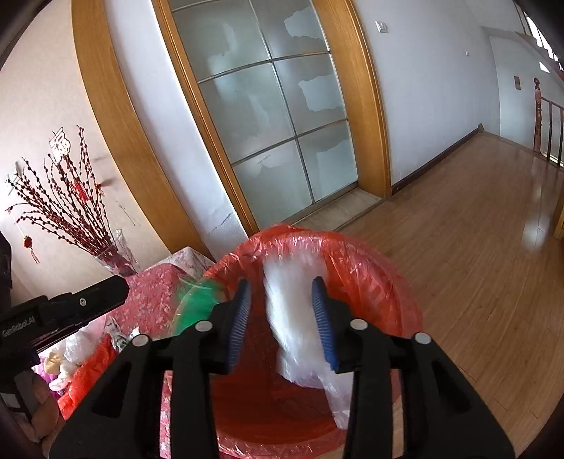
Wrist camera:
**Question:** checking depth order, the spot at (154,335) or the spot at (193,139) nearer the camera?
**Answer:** The spot at (154,335).

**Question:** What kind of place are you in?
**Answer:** Inside a home

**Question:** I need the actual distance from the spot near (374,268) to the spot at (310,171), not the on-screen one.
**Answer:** 126.1 centimeters.

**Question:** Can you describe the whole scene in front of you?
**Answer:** Your black gripper is reaching over a large round red container that holds something whitish and blurred, with a green item near its left side. Beside it is a patterned red covering with assorted items and a vase of decorative branches. Behind are a wood-framed door with frosted panes, pale walls and a wide brown floor.

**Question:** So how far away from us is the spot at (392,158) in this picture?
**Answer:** 129.4 centimeters.

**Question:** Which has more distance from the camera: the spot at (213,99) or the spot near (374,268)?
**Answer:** The spot at (213,99).

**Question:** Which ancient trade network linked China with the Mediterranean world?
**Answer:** The Silk Road

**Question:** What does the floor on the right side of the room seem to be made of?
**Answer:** It seems to be made of wood or wood-look planks.

